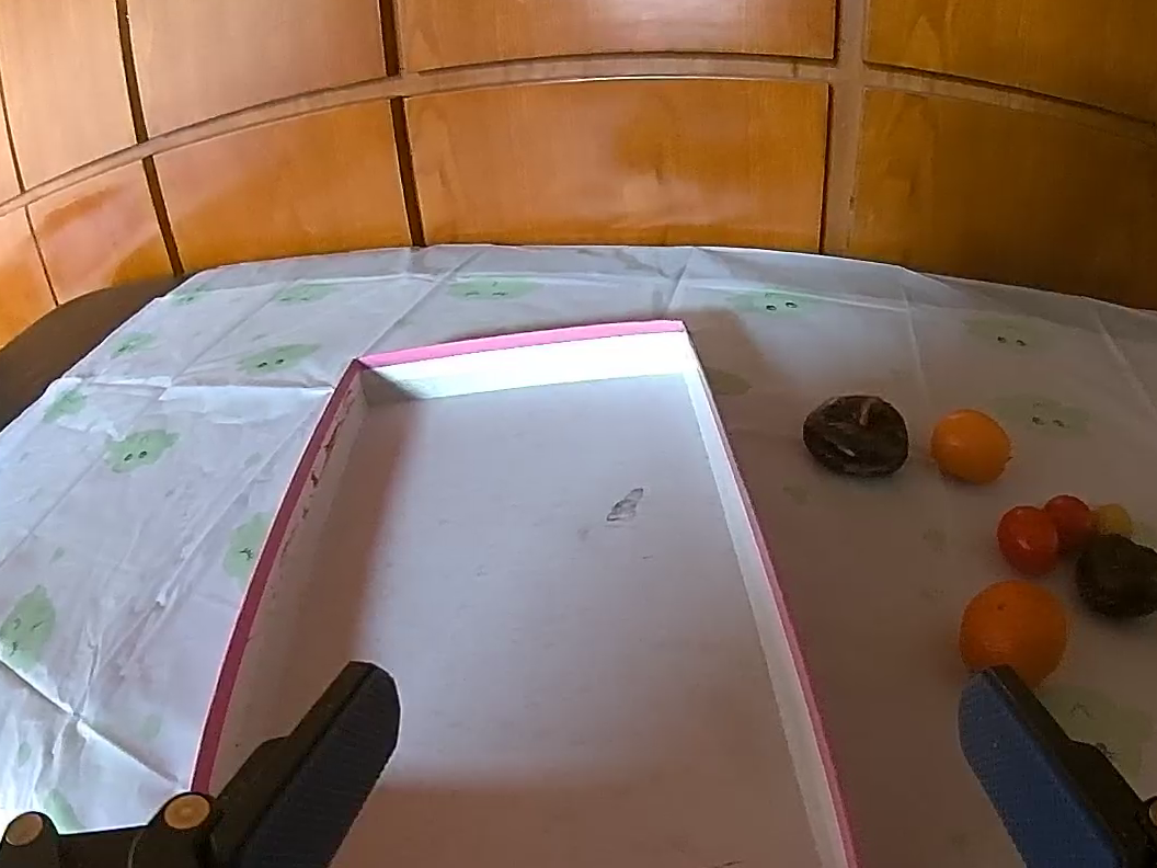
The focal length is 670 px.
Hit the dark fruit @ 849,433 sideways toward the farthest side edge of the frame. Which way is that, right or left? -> Left.
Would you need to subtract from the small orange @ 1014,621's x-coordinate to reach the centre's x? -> Yes.
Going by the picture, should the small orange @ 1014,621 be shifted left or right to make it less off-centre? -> Left.
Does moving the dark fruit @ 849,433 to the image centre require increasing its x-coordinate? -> No.
